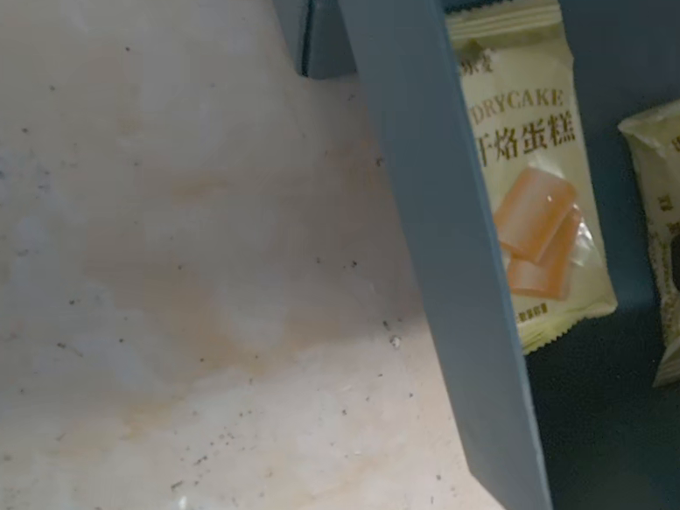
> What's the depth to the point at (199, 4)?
about 232 millimeters
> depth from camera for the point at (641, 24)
about 156 millimeters
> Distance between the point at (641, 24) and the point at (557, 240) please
about 71 millimeters
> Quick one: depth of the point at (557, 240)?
about 137 millimeters
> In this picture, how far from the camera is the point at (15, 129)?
about 224 millimeters
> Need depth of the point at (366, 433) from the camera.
about 226 millimeters
